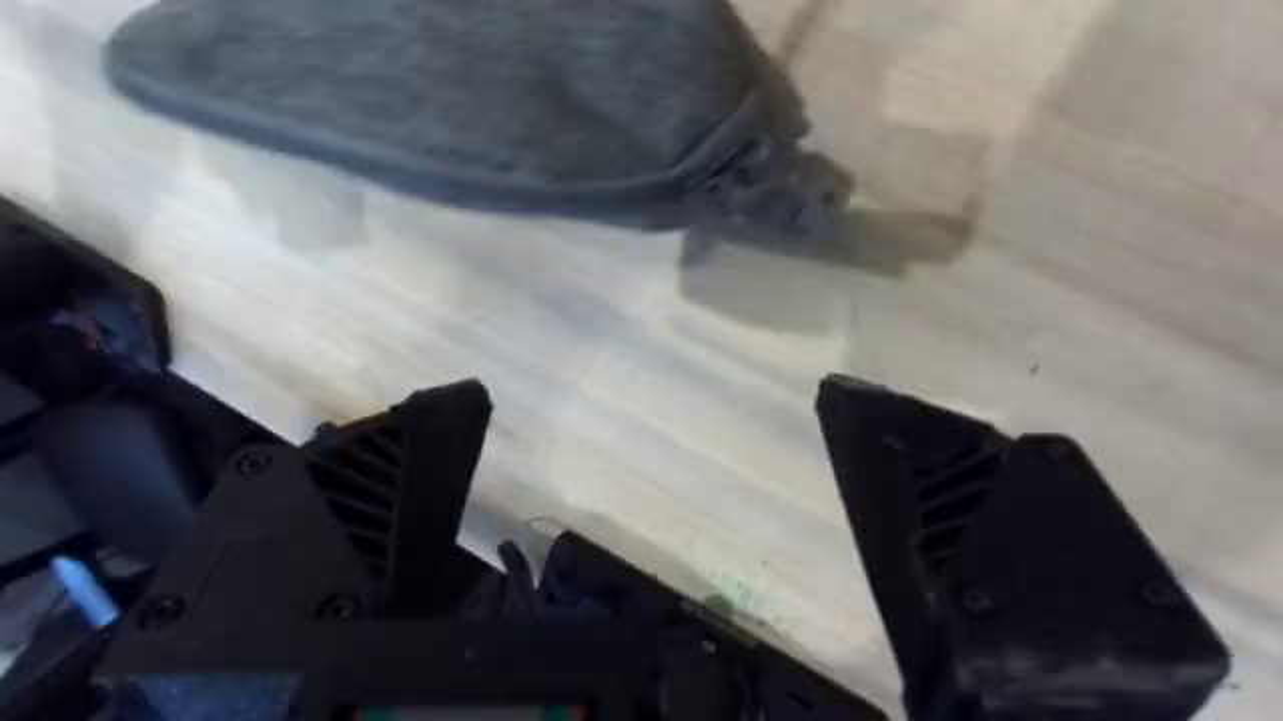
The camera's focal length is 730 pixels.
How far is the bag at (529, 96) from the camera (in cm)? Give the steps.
Actual span ≈ 24.1 cm
Endpoints: (107, 44), (805, 130)
Span in the image = √((805 - 107)² + (130 - 44)²) = 703 px
Distance = focal length × actual span / span in the image = 730 × 24.1 / 703 = 25.0 cm
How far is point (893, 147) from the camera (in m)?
0.244
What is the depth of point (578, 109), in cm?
23.2
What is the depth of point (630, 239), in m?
0.304
